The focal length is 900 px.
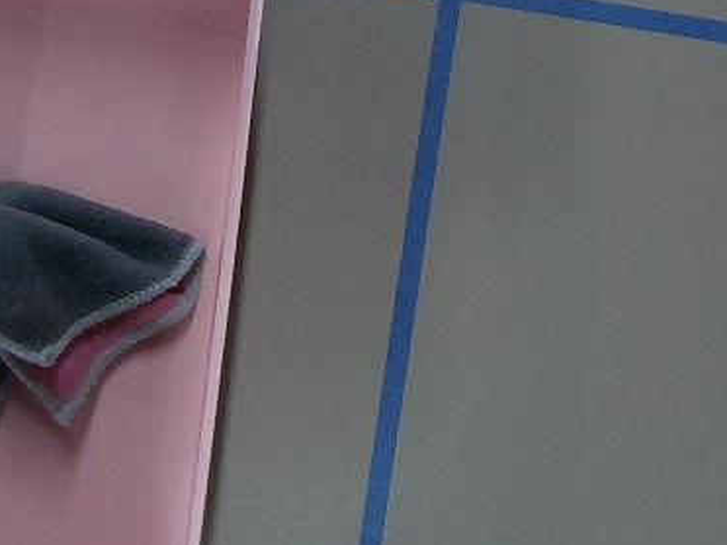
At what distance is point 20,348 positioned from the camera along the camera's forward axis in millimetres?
344

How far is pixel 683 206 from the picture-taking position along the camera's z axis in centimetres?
42.0

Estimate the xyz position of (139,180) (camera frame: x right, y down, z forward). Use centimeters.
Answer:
(-10.0, -4.1, 40.3)

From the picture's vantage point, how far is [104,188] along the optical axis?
15.81 inches

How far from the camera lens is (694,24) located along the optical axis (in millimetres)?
420

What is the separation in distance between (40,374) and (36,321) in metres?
0.02

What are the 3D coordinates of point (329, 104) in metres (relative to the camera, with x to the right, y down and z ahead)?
(-0.016, -0.077, 0.409)

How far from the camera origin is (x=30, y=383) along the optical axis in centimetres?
36.0

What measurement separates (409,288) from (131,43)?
0.544 feet

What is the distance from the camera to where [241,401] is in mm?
408

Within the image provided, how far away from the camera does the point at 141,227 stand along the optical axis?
0.40 metres

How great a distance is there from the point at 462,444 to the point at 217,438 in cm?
11.1

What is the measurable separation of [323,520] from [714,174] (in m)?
0.24

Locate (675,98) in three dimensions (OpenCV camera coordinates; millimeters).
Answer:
(145, -81, 419)

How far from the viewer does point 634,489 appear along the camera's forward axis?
41.8 cm

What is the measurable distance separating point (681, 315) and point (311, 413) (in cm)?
17.6

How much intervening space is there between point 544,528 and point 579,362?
0.08m

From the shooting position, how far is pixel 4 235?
13.79 inches
